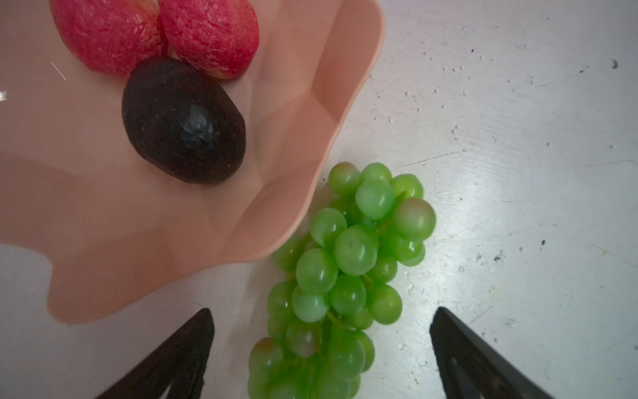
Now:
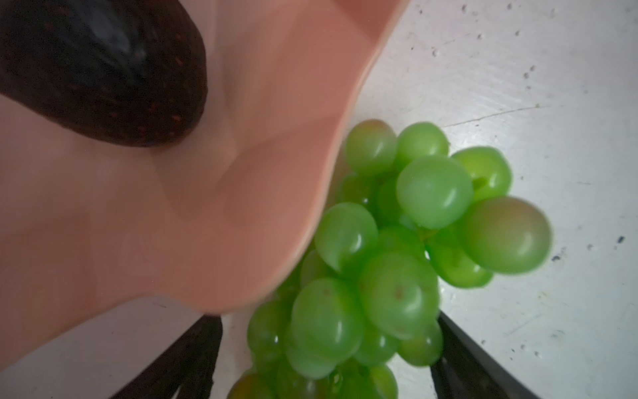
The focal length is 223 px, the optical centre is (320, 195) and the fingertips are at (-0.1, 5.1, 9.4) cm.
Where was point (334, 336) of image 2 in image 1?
[319, 275]
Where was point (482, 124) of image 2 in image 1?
[427, 163]
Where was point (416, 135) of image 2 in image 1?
[371, 169]
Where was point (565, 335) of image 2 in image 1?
[516, 323]
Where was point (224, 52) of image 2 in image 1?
[255, 128]
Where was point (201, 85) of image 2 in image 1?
[243, 147]
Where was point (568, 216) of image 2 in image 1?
[499, 226]
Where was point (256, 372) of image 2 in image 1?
[271, 337]
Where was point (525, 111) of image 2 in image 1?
[456, 154]
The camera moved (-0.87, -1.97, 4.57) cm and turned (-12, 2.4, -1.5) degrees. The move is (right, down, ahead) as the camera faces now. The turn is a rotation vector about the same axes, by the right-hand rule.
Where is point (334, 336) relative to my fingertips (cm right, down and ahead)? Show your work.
Same point in image 1: (319, 275)
Lens distortion: small
Without the rotation = (319, 275) rotated by (12, -2.4, 1.5) degrees = (309, 225)
Disparity in y = 225 − 336 = -111 px
Pixels from centre = 225 − 195 = 30 px
Depth = (focal length × move down − pixels from centre × move ahead) ÷ disparity = (223 × (-1.97) − 30 × 4.57) ÷ (-111) = (-439.31 − 137.1) ÷ (-111) = -576.41 ÷ (-111) = 5.2 cm
Right of the camera ≈ 0.3 cm
Down from the camera ≈ 3.1 cm
From the fingertips = (right, down, depth) − fingertips = (0.3, 3.1, 5.2) − (-0.1, 5.1, 9.4) = (0.4, -2.0, -4.2) cm
Between the fingers? no
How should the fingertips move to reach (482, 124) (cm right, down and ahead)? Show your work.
Same point in image 1: (427, 163)
Lens distortion: small
Without the rotation = (427, 163) rotated by (12, -2.4, 1.5) degrees = (422, 117)
Disparity in x = 422 − 482 = -60 px
Pixels from centre = 422 − 320 = 102 px
Depth = (focal length × move right − pixels from centre × move ahead) ÷ disparity = (223 × (-0.87) − 102 × 4.57) ÷ (-60) = (-194.01 − 466.14) ÷ (-60) = -660.15 ÷ (-60) = 11.0 cm
Right of the camera ≈ 8.0 cm
Down from the camera ≈ -3.3 cm
From the fingertips = (right, down, depth) − fingertips = (8.0, -3.3, 11.0) − (-0.1, 5.1, 9.4) = (8.1, -8.4, 1.6) cm
Between the fingers? no
